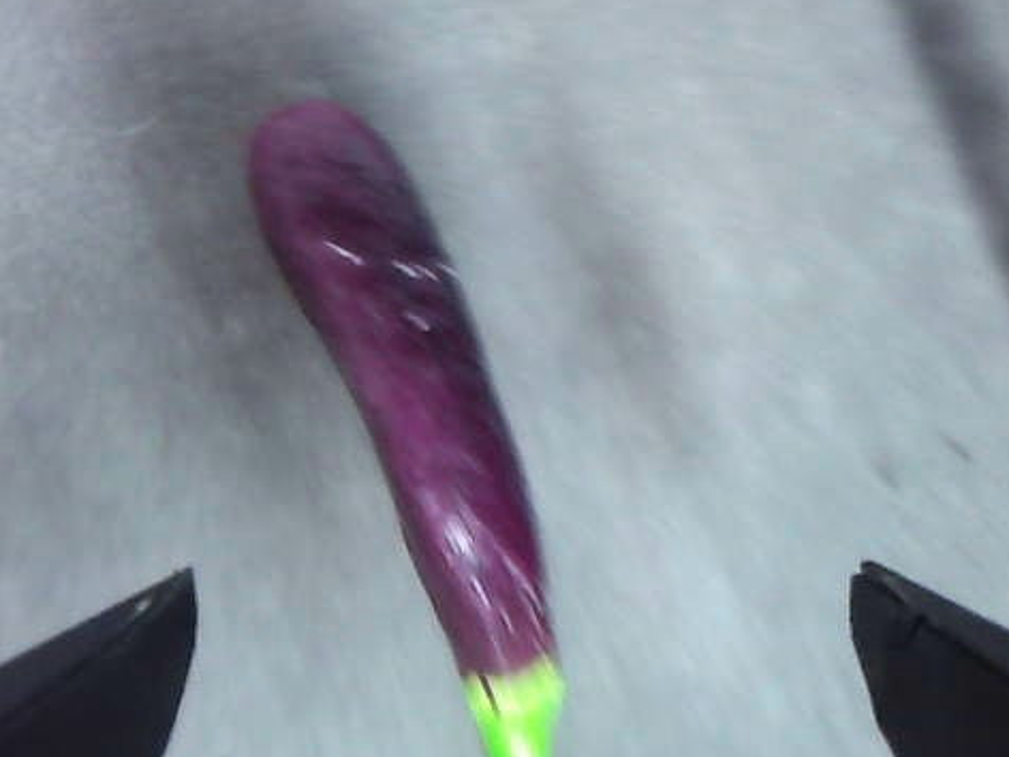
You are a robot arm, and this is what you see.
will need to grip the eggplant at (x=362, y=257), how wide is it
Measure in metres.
0.031 m
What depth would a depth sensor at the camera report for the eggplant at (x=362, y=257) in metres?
0.223 m
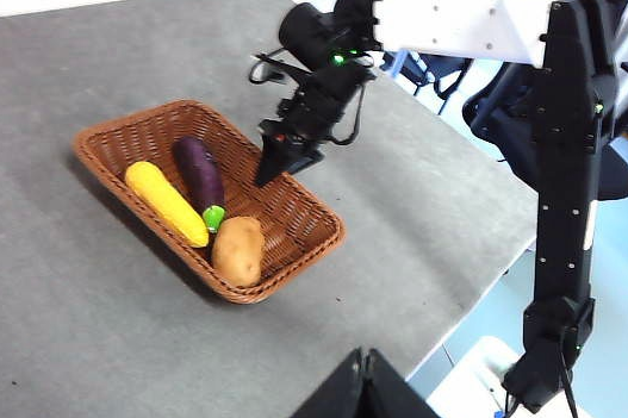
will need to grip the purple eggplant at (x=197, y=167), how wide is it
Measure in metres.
0.041 m
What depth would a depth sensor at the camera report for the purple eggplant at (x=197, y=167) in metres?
0.687 m
